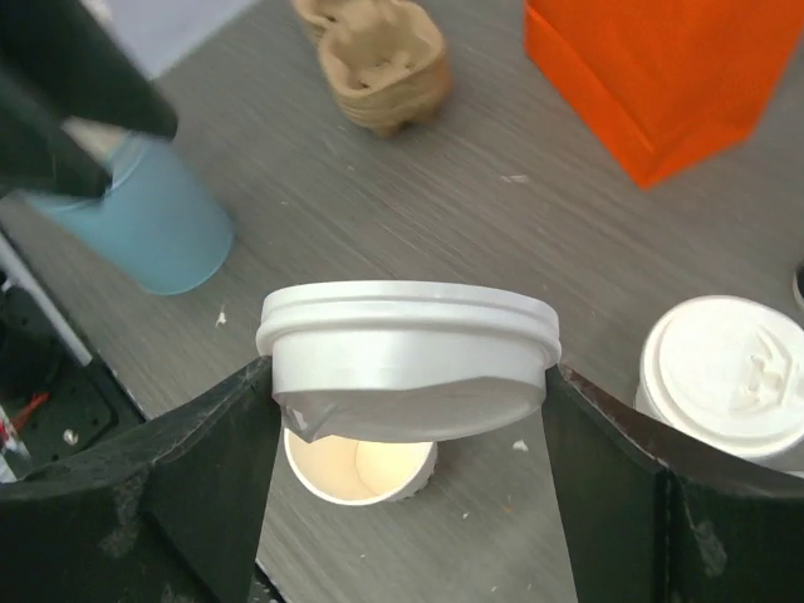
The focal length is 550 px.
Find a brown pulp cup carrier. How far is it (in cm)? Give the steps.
Position in the image: (381, 49)
Edges: (322, 68), (449, 68)
Span in pixels = 449 − 322 = 127 px
True span ≈ 11.5 cm
Distance from the camera = focal length × true span / span in pixels = 550 × 11.5 / 127 = 49.8 cm
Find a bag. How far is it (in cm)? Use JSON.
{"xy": [665, 68], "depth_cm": 37.0}
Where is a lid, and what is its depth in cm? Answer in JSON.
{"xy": [731, 369], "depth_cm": 28.2}
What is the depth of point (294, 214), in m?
0.519
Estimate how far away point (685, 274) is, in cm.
43.4
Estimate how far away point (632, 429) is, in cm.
9.5
